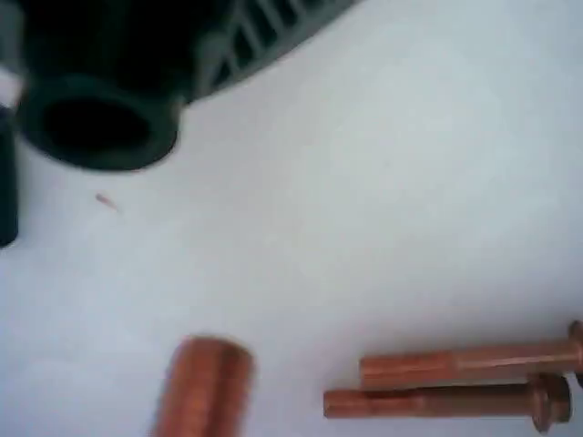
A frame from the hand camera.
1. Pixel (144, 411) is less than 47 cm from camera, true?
yes
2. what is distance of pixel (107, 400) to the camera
20.0 cm
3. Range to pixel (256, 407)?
19.9 cm
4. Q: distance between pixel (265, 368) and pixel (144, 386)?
5.9 cm
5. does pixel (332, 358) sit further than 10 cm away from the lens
yes
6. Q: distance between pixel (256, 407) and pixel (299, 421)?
2.1 cm
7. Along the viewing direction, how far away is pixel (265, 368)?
20.3 cm
